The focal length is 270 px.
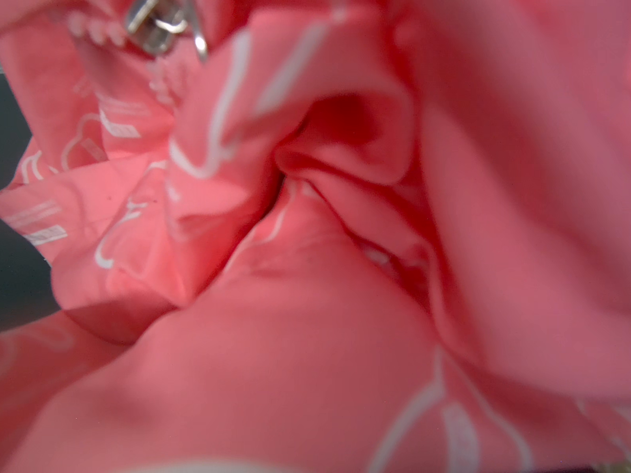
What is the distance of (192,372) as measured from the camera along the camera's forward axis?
2.84 inches

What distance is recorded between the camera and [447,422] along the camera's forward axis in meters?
0.07

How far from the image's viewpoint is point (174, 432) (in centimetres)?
6.4

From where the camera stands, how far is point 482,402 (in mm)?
77

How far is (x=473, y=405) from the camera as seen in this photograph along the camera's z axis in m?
0.07

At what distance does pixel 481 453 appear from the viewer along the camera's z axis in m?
0.07

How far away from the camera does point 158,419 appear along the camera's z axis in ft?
0.22

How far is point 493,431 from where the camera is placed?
72 mm

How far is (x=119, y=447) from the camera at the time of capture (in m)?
0.06

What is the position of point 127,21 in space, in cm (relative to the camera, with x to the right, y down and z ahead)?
(-4.2, -4.6, 5.8)
